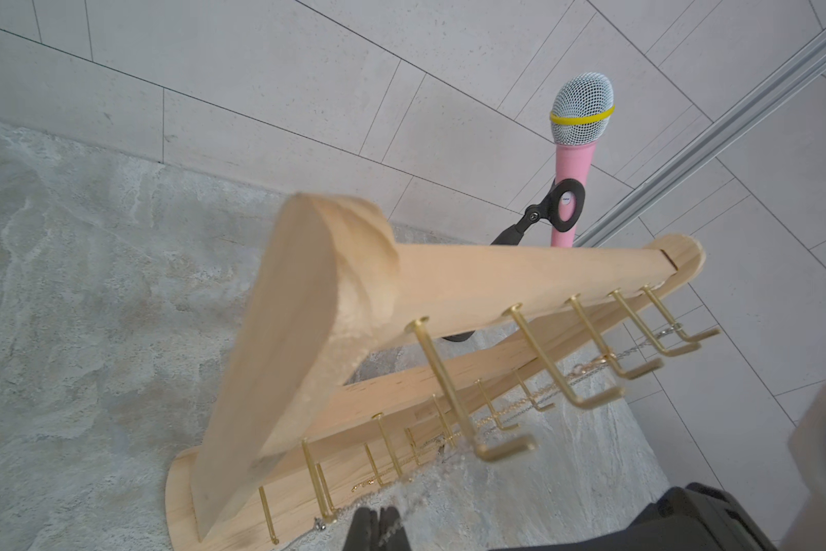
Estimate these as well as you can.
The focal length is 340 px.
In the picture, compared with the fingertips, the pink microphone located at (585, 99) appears higher.
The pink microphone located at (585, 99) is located 352 mm from the end effector's fingertips.
